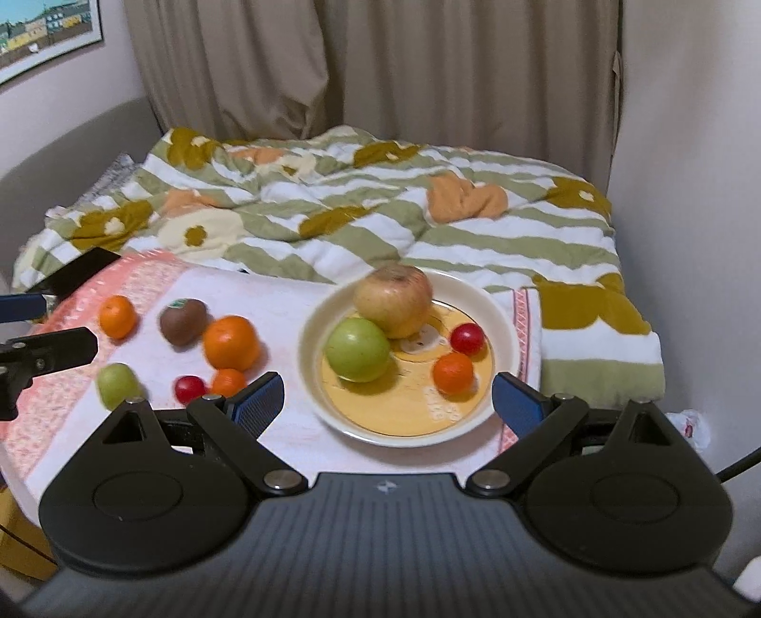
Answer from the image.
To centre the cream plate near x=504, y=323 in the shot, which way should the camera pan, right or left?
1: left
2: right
2
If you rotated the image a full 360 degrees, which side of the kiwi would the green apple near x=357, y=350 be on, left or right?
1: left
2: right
2
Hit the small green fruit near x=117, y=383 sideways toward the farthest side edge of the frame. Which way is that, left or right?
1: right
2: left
1
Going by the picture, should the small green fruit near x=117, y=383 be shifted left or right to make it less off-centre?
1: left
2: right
2
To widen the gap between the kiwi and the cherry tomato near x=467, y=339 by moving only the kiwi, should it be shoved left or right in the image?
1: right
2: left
2
